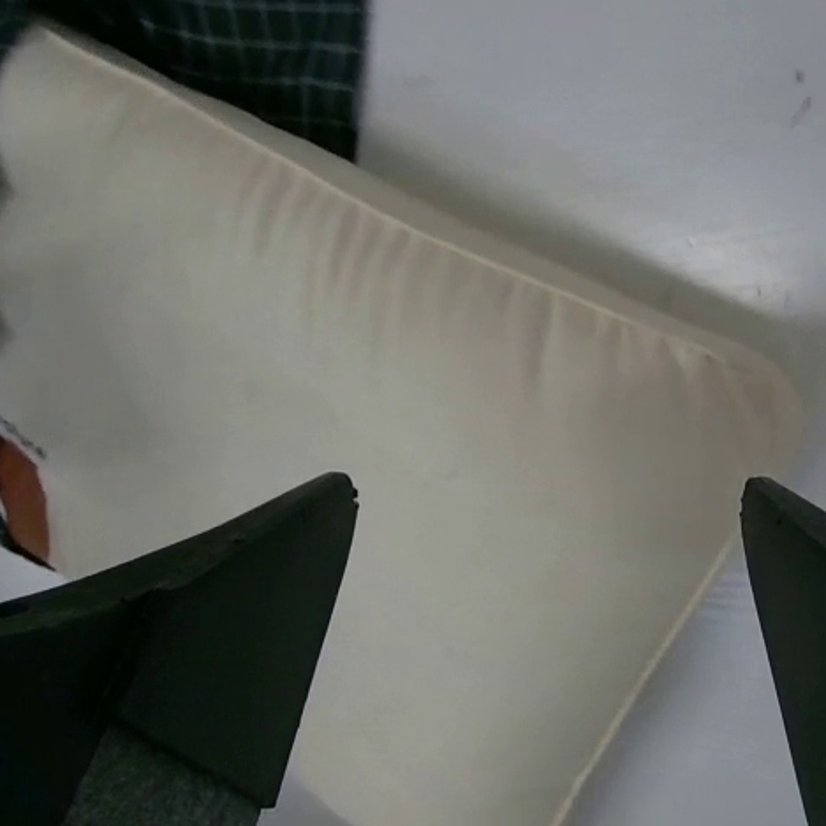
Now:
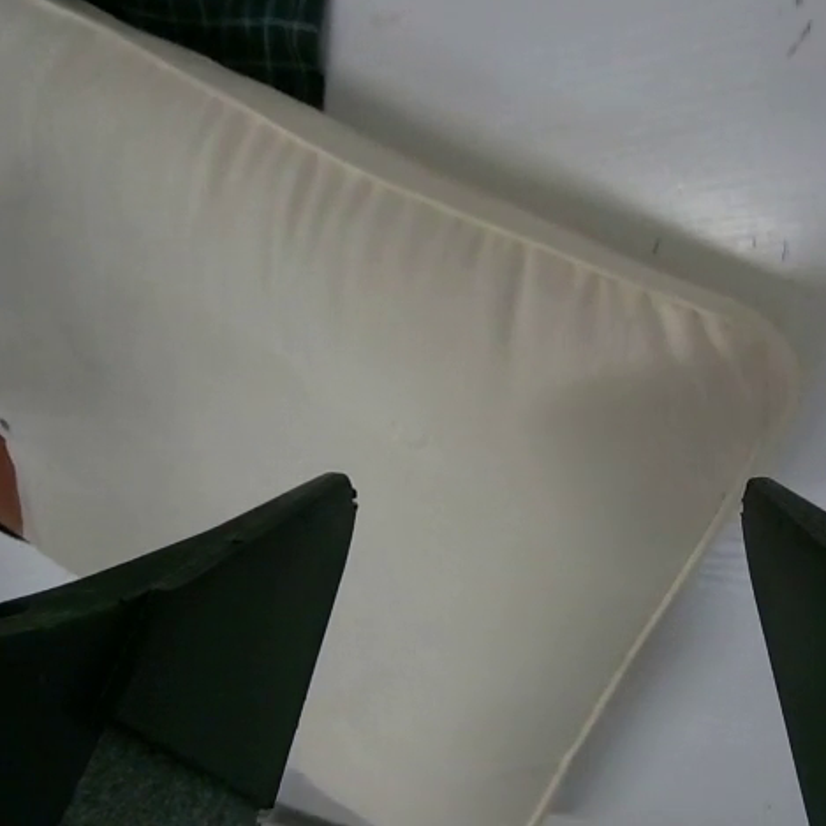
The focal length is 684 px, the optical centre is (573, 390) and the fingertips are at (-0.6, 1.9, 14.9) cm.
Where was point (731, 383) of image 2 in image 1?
[740, 420]
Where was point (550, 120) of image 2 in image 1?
[567, 177]
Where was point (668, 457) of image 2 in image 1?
[680, 488]
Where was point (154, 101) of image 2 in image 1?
[203, 154]
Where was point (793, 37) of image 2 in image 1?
[794, 109]
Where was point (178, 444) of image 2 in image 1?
[210, 476]
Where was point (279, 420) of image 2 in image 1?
[311, 453]
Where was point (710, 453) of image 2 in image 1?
[720, 484]
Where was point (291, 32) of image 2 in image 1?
[328, 92]
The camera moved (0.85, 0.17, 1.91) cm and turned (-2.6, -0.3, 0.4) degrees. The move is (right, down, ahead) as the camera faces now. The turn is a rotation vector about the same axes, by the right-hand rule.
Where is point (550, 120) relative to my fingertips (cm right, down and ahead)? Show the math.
Same point in image 1: (567, 177)
Lens distortion: small
With the camera's turn undone = (567, 177) rotated by (2.6, 0.3, -0.4) degrees = (569, 142)
Shift in y = 142 - 120 = 22 px
Pixels from centre = 142 - 390 = -248 px
Depth = (focal length * move down - pixels from centre * move ahead) / shift = (684 * 0.17 - (-248) * 1.91) / 22 = (116.28 - (-473.68)) / 22 = 589.96 / 22 = 26.8 cm
Right of the camera = (x - centre x) * depth / focal length = (550 - 573) * 26.8 / 684 = -0.9 cm
Down from the camera = (y - centre y) * depth / focal length = (120 - 390) * 26.8 / 684 = -10.6 cm
Offset = (right, down, depth) - fingertips = (-0.9, -10.6, 26.8) - (-0.6, 1.9, 14.9) = (-0.3, -12.5, 11.9) cm
Between the fingers? no
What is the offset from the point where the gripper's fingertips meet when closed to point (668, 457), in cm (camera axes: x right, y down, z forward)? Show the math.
Same point in image 1: (680, 488)
Lens distortion: small
With the camera's turn undone = (680, 488) rotated by (2.6, 0.3, -0.4) degrees = (684, 456)
Shift in x = 684 - 668 = 16 px
Pixels from centre = 684 - 573 = 111 px
Depth = (focal length * move right - pixels from centre * move ahead) / shift = (684 * 0.85 - 111 * 1.91) / 16 = (581.4 - 212.01) / 16 = 369.39 / 16 = 23.1 cm
Right of the camera = (x - centre x) * depth / focal length = (668 - 573) * 23.1 / 684 = 3.2 cm
Down from the camera = (y - centre y) * depth / focal length = (457 - 390) * 23.1 / 684 = 2.3 cm
Offset = (right, down, depth) - fingertips = (3.2, 2.3, 23.1) - (-0.6, 1.9, 14.9) = (3.8, 0.4, 8.2) cm
Between the fingers? no
